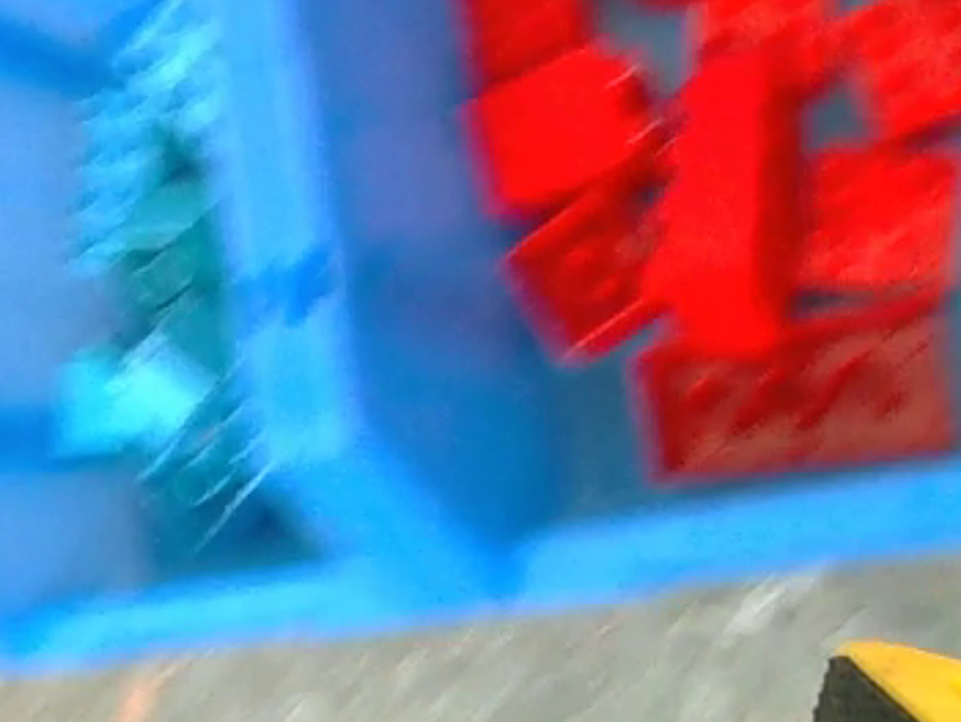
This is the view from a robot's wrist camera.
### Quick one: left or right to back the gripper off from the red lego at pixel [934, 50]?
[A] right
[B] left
[B]

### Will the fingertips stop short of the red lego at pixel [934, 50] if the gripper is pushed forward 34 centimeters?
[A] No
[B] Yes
[A]

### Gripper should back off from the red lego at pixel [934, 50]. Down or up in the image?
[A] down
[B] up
[A]

